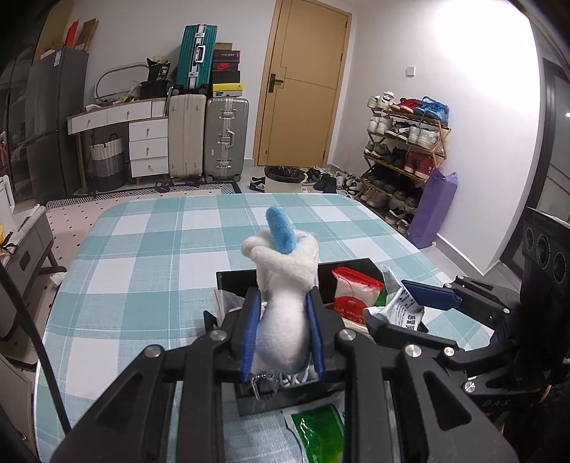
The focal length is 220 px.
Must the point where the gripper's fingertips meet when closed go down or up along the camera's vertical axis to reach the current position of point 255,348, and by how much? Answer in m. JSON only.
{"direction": "down", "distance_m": 0.018}

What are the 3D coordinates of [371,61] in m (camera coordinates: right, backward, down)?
(0.915, -1.599, -1.841)

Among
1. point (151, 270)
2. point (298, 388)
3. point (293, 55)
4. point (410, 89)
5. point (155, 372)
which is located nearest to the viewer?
point (155, 372)

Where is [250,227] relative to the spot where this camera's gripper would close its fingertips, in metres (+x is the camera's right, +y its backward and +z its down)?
(-0.064, -0.284, -0.053)

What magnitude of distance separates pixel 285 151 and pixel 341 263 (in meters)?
2.360

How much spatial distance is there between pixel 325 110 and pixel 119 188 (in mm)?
2312

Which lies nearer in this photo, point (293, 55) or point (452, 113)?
point (452, 113)

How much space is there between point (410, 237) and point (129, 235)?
60.51 inches

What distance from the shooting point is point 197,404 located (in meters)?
0.045

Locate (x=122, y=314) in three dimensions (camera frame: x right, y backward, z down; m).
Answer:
(-0.196, -0.200, 0.094)

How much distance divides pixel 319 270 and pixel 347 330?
0.500 feet

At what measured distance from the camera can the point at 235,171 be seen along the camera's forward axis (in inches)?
71.19

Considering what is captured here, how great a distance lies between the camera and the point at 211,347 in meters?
0.072

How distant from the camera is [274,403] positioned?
129 millimetres

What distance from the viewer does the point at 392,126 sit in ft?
4.503

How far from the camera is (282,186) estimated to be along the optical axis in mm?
1202

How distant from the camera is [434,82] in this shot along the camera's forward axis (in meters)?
1.067

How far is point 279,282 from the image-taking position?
0.377ft

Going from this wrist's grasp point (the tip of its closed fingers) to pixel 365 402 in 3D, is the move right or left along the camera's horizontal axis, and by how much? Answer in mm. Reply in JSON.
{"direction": "right", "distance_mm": 24}

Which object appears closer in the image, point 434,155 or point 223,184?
point 434,155

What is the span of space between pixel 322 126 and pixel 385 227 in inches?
87.93

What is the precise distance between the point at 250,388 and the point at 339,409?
0.360 feet

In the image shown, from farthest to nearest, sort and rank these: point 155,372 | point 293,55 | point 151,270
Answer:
point 293,55 > point 151,270 > point 155,372

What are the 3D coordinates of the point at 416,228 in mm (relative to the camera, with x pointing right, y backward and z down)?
(900, -1290, -59)

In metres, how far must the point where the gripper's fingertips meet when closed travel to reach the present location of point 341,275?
0.113

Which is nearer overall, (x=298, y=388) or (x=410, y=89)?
(x=298, y=388)

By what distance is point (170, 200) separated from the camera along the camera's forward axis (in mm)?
462
